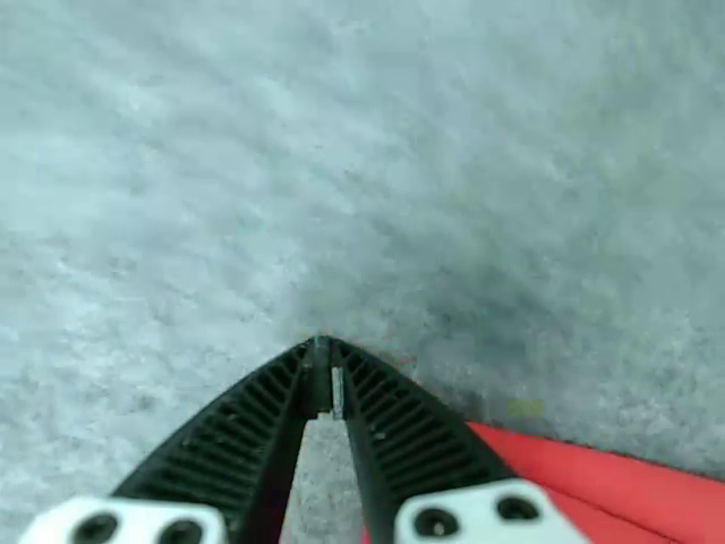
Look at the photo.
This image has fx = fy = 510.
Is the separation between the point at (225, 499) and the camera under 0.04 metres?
No
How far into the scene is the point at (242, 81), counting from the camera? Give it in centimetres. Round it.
Somewhere near 11 centimetres.
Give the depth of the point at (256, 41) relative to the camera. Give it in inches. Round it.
The point at (256, 41) sits about 4 inches away.
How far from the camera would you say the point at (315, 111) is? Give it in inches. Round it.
Approximately 4 inches.
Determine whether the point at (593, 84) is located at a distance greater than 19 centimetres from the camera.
No
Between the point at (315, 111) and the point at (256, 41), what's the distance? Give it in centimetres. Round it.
2 centimetres or so.
